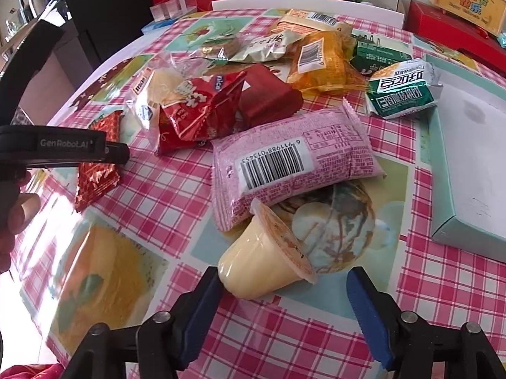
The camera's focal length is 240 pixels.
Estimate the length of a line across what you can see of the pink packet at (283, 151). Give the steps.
True size ≈ 4.5 cm
Opposite edges: (274, 122), (298, 194)
Size in the image = √((298 − 274)² + (194 − 122)²) = 76 px
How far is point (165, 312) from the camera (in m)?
0.075
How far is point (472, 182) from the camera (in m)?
0.143
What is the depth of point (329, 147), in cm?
12.5
